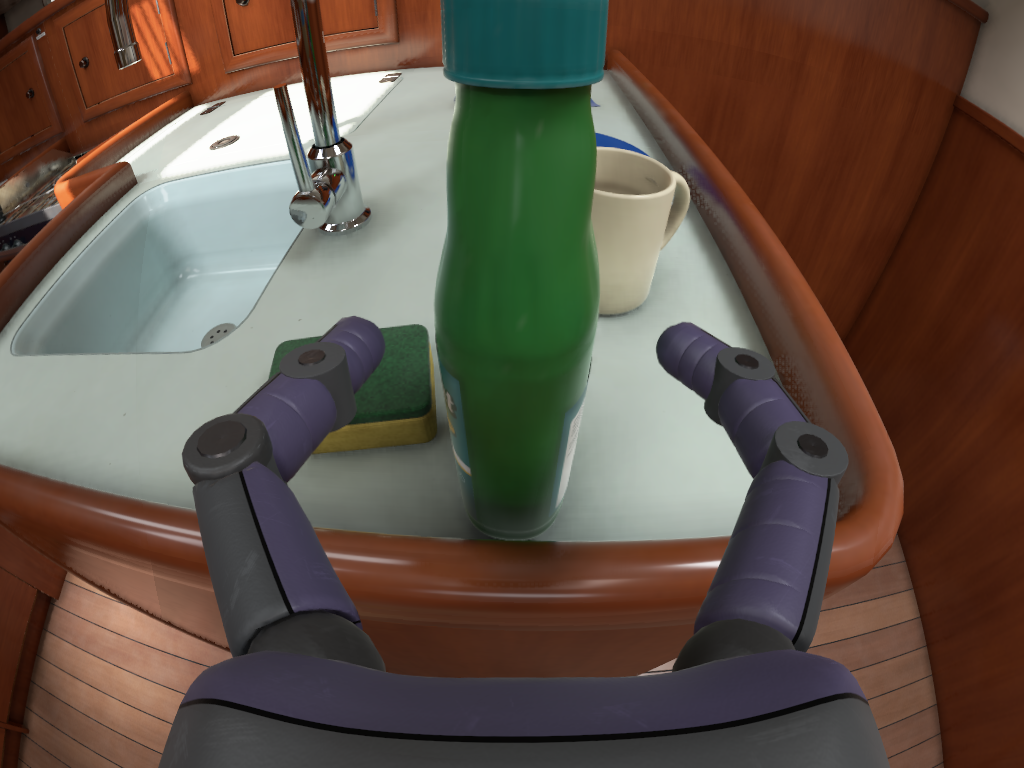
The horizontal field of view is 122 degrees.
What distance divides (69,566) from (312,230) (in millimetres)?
555

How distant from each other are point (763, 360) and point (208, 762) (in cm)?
13.3

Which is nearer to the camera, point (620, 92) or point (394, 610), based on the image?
point (394, 610)

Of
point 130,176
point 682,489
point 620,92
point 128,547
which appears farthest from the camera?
point 620,92

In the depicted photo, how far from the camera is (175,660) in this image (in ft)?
2.84

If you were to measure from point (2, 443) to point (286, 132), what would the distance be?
364 mm

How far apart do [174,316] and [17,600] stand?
3.807 feet

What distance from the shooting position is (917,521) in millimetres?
1004

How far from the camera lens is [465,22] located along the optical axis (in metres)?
0.08

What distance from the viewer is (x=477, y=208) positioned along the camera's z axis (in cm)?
10.9

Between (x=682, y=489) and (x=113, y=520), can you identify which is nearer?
(x=113, y=520)

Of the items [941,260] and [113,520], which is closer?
[113,520]

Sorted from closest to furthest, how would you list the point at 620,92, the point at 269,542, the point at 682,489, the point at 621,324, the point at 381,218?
the point at 269,542, the point at 682,489, the point at 621,324, the point at 381,218, the point at 620,92

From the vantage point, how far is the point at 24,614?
2.428ft

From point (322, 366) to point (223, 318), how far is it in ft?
1.92

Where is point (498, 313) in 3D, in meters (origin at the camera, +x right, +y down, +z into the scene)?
(-0.003, -0.018, 0.119)

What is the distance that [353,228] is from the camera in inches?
15.86

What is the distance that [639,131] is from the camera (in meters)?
0.59

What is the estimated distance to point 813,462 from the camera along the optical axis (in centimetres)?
8.0

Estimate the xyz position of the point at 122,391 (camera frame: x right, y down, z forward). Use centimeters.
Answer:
(-29.7, 0.6, 28.1)

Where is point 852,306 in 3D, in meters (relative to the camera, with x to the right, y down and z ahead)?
(1.150, -0.262, 1.322)

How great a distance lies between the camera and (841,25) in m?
0.69

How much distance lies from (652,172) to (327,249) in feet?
0.90
